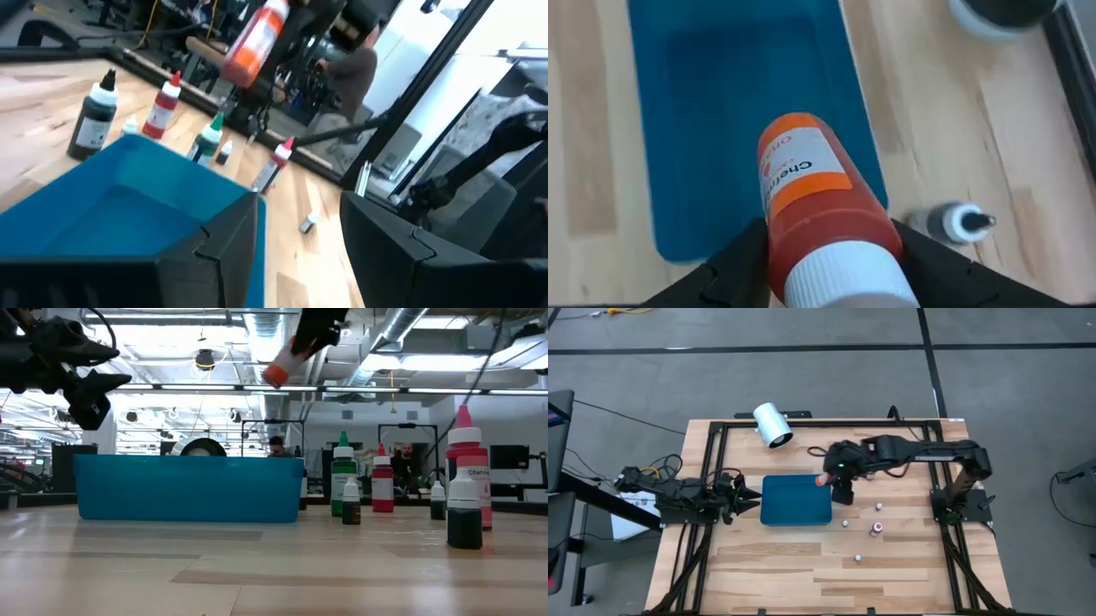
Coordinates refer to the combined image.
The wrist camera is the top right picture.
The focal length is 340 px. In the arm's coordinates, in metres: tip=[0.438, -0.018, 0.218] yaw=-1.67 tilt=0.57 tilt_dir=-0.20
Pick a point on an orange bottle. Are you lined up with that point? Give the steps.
Orange bottle: at (819, 218)
Spot straight below the gripper: (827, 230)
Error right in the image ≈ -0.006 m
Error up in the image ≈ 0.001 m
Image right, in the arm's axes = (cos(yaw), sin(yaw)) = (cos(-1.67), sin(-1.67)) = (-0.099, -0.995)
Image up, in the arm's axes = (-sin(yaw), cos(yaw)) = (0.995, -0.099)
Move = error right * image right + error up * image up = -0.006 * (-0.099, -0.995) + 0.001 * (0.995, -0.099) = (0.002, 0.006) m
Goal = tip + move = (0.438, -0.018) + (0.002, 0.006) = (0.440, -0.012) m
Length of the move = sqrt(0.002^2 + 0.006^2) = 0.006 m
Lined up (within 0.02 m)? 0.006 < 0.02, so yes
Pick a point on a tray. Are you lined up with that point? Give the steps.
Tray: at (739, 85)
Spot straight below the gripper: (827, 230)
Error right in the image ≈ -0.054 m
Error up in the image ≈ 0.157 m
Image right, in the arm's axes = (cos(yaw), sin(yaw)) = (cos(-1.67), sin(-1.67)) = (-0.099, -0.995)
Image up, in the arm's axes = (-sin(yaw), cos(yaw)) = (0.995, -0.099)
Move = error right * image right + error up * image up = -0.054 * (-0.099, -0.995) + 0.157 * (0.995, -0.099) = (0.162, 0.038) m
Goal = tip + move = (0.438, -0.018) + (0.162, 0.038) = (0.600, 0.020) m
Length of the move = sqrt(0.162^2 + 0.038^2) = 0.166 m
Lined up (within 0.02 m)? 0.166 >= 0.02, so no
